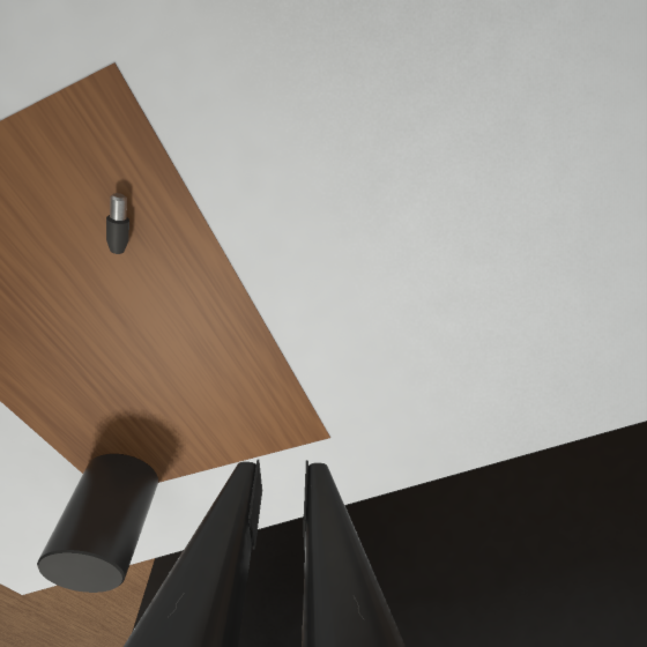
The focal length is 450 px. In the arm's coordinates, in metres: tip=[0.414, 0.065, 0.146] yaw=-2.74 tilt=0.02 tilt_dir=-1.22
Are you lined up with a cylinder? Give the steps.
Cylinder: pixel (99, 525)
Going straight down, the gripper lands at: (304, 241)
Error right in the picture ≈ -0.149 m
Error up in the picture ≈ -0.199 m
Picture right, in the arm's axes = (cos(yaw), sin(yaw)) = (cos(-2.74), sin(-2.74)) = (-0.920, -0.391)
Picture up, in the arm's axes = (-sin(yaw), cos(yaw)) = (0.391, -0.920)
Move = error right × picture right + error up × picture up = -0.149 × (-0.920, -0.391) + (-0.199) × (0.391, -0.920) = (0.059, 0.241) m
New position = tip + move = (0.414, 0.065) + (0.059, 0.241) = (0.473, 0.306) m
Length of the move = √(0.059² + 0.241²) = 0.248 m
Lined up (within 0.02 m)? 0.248 ≥ 0.02, so no
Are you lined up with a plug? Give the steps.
Plug: pixel (118, 224)
Going straight down, the gripper lands at: (304, 241)
Error right in the picture ≈ -0.102 m
Error up in the picture ≈ 0.013 m
Picture right, in the arm's axes = (cos(yaw), sin(yaw)) = (cos(-2.74), sin(-2.74)) = (-0.920, -0.391)
Picture up, in the arm's axes = (-sin(yaw), cos(yaw)) = (0.391, -0.920)
Move = error right × picture right + error up × picture up = -0.102 × (-0.920, -0.391) + 0.013 × (0.391, -0.920) = (0.099, 0.028) m
New position = tip + move = (0.414, 0.065) + (0.099, 0.028) = (0.513, 0.093) m
Length of the move = √(0.099² + 0.028²) = 0.103 m
Lined up (within 0.02 m)? 0.103 ≥ 0.02, so no
